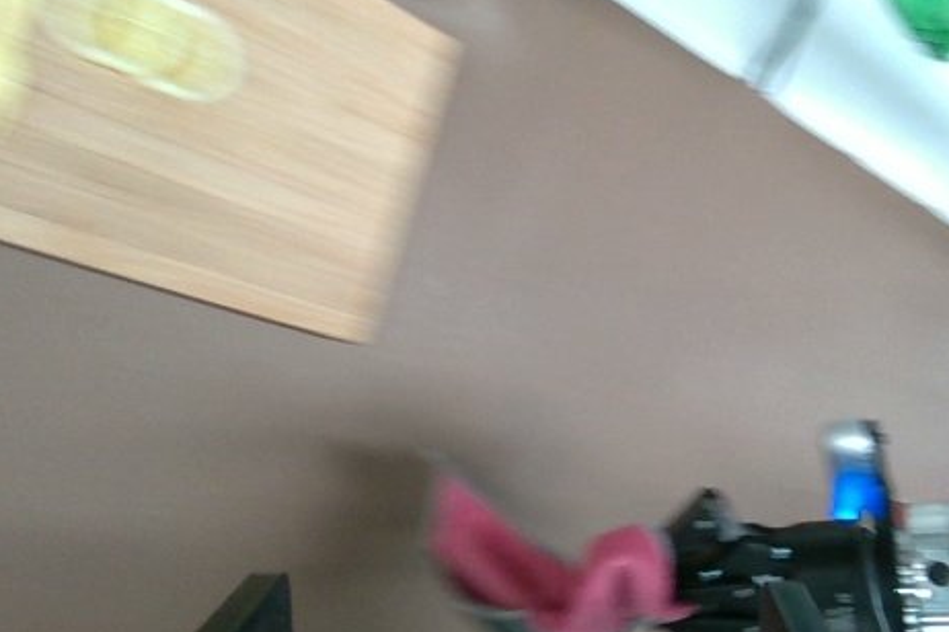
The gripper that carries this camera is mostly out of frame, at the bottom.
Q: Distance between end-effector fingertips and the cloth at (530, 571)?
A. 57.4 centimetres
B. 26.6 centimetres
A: B. 26.6 centimetres
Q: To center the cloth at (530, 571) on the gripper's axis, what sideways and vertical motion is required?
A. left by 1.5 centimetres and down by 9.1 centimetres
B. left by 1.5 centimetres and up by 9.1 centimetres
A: A. left by 1.5 centimetres and down by 9.1 centimetres
